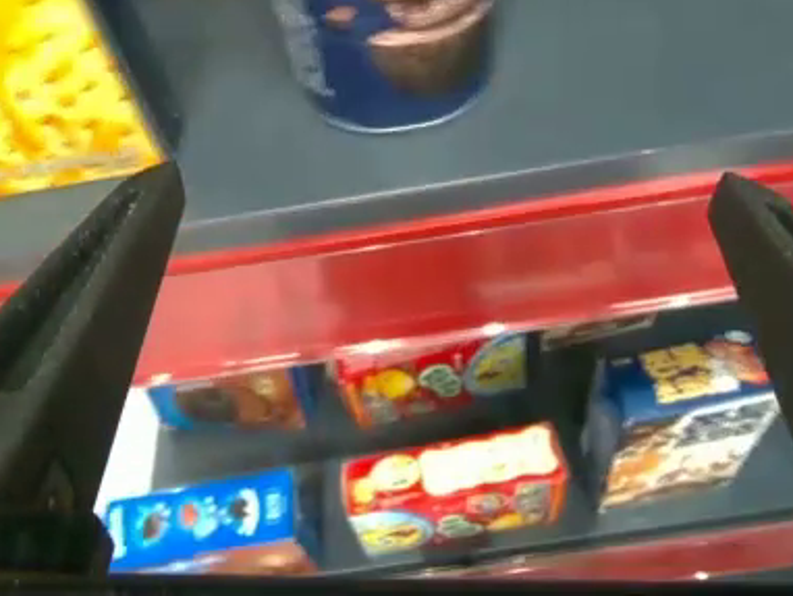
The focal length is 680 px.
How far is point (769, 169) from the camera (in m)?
0.196
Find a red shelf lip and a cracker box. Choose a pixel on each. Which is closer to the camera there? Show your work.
Red shelf lip: pixel (603, 252), depth ≈ 20.0 cm
Cracker box: pixel (449, 491), depth ≈ 44.4 cm
Depths: 20.0 < 44.4
Closer: red shelf lip
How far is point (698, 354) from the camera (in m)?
0.411
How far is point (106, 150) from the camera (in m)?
0.201
